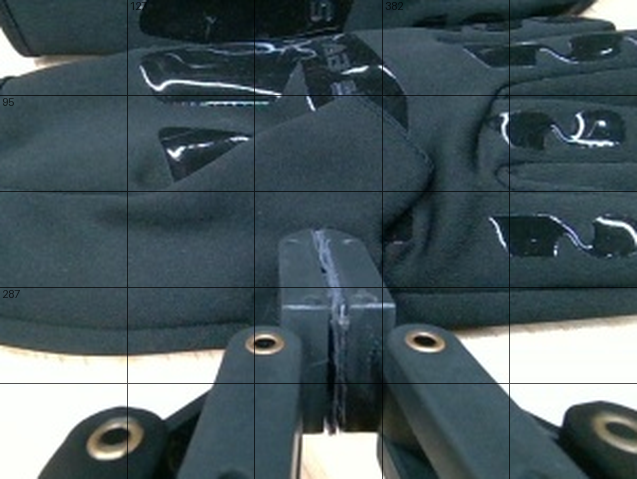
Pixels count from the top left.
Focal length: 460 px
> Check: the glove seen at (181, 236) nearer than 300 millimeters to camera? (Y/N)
Y
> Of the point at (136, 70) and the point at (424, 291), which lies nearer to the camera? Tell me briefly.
Pretty sure it's the point at (424, 291).
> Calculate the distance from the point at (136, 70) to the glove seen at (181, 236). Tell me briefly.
Around 67 millimeters, point to point.
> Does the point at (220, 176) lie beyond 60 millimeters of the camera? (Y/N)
Y
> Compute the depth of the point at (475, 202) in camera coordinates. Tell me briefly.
123 millimeters from the camera.
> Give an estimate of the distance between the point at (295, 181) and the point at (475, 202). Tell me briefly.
Looks like 47 millimeters.
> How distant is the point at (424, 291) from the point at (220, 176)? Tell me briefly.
Around 58 millimeters, point to point.
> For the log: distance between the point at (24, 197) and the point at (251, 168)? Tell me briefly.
approx 63 millimeters
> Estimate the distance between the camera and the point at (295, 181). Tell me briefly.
Depth: 118 millimeters.
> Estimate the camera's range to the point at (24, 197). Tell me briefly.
It's about 118 millimeters away.
